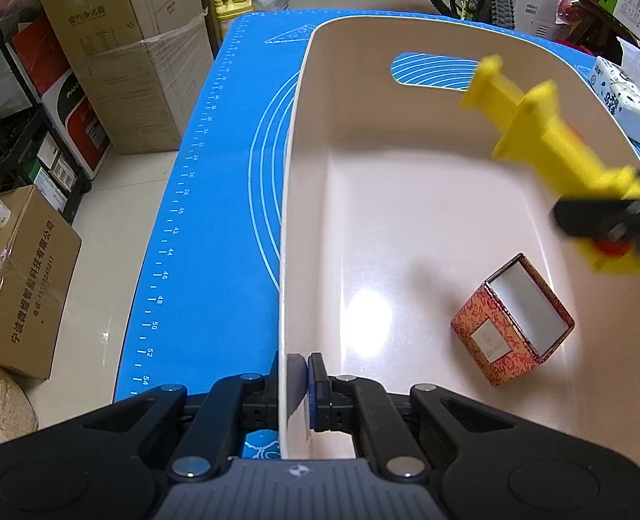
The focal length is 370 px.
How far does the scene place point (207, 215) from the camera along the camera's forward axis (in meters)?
0.27

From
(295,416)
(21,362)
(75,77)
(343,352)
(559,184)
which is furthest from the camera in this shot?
(75,77)

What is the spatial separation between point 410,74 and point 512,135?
275mm

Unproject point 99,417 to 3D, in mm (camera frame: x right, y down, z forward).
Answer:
(-46, 33, 61)

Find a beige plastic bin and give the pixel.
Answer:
(294, 227)

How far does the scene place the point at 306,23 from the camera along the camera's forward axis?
0.45 m

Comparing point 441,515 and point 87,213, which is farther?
point 87,213

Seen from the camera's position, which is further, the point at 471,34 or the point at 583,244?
the point at 471,34

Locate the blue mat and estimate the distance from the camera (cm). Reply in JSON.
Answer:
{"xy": [211, 188], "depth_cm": 28.9}

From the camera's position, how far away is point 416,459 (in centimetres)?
6.0

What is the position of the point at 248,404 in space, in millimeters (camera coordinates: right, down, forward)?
(-19, 39, 90)

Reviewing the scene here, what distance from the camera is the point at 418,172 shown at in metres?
0.29

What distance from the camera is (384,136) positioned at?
298 millimetres

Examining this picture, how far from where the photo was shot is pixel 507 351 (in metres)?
0.17

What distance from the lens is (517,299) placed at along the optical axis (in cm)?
17.1

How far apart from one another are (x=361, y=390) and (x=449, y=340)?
0.468 ft

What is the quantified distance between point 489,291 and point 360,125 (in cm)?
18.0

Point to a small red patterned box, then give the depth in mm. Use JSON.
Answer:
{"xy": [512, 320], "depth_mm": 164}

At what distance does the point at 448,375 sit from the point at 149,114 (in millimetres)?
948

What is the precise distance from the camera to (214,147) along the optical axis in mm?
315
